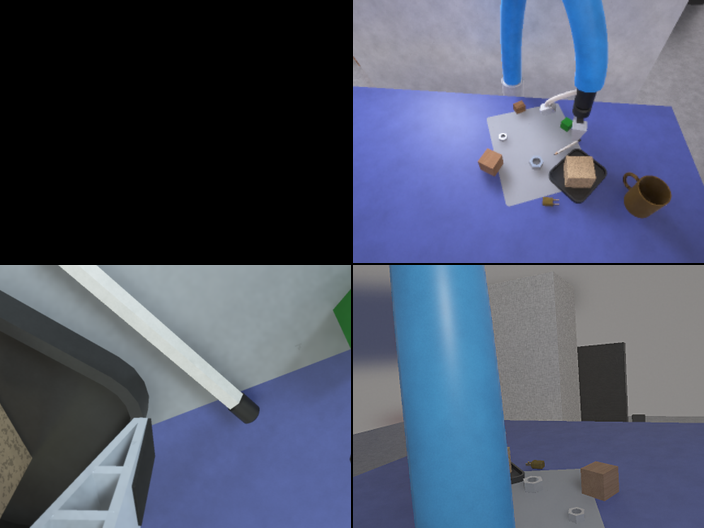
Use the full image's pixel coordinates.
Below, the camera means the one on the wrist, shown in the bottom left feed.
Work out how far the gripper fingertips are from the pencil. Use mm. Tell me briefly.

Distance is 56mm.

